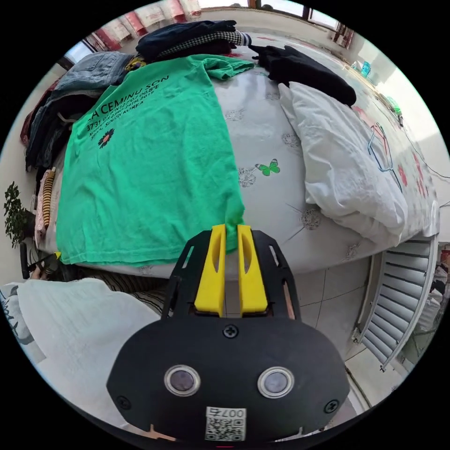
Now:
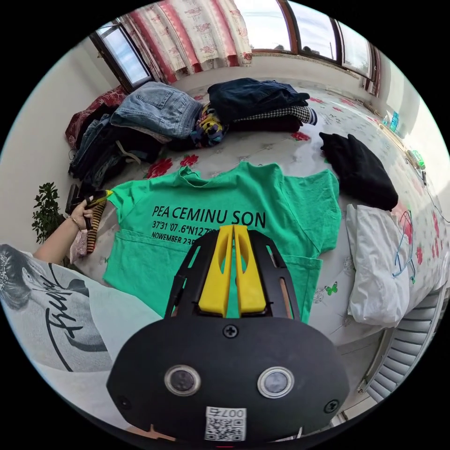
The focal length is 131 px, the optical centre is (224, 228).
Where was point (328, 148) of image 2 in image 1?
[262, 57]
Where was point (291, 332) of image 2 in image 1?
on the gripper
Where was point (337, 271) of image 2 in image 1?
[274, 146]
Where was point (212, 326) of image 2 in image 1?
on the gripper
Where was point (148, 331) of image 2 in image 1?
on the gripper
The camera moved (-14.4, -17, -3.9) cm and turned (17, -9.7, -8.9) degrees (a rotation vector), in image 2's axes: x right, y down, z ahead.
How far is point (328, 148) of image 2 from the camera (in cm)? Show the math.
Same point in image 1: (262, 57)
Lens distortion: too large to triangulate
Depth: about 34.0 cm
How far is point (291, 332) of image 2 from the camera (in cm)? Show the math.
Same point in image 1: it moves with the camera, so can't triangulate
Depth: about 4.1 cm
